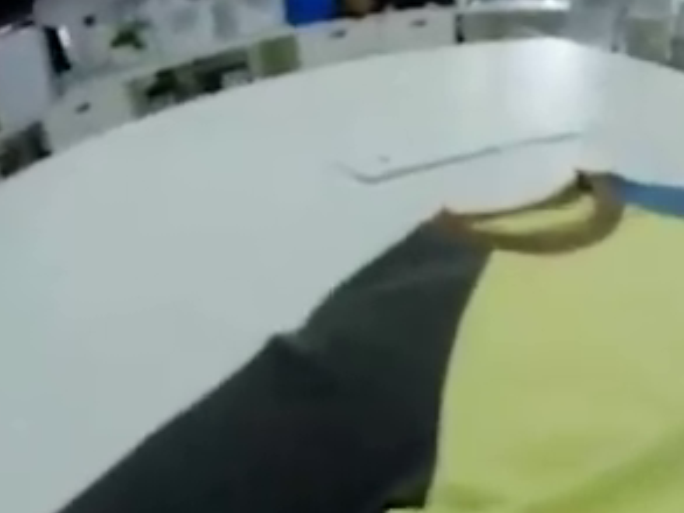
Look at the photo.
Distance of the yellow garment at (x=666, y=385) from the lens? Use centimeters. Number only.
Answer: 17.1
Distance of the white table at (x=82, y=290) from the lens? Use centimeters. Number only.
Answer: 33.9
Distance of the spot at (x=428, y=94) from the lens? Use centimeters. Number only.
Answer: 63.0
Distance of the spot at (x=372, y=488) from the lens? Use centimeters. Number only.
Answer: 16.1
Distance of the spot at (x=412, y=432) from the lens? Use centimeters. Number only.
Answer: 17.8
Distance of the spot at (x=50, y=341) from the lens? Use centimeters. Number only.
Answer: 29.2
